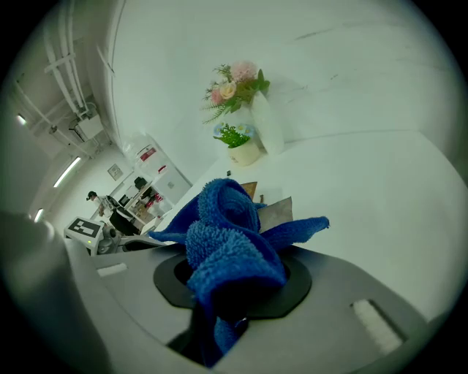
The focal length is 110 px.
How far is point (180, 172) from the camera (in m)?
1.094
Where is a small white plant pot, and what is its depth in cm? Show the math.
Position in the image: (244, 155)
Endpoints: (231, 159), (258, 148)
Apparent size = √((258 − 231)² + (159 − 148)²) = 29 px
True size ≈ 10.7 cm
Distance = focal length × true size ÷ apparent size = 110 × 10.7 ÷ 29 = 40.6 cm
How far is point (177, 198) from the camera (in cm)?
107.9
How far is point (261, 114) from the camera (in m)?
0.278
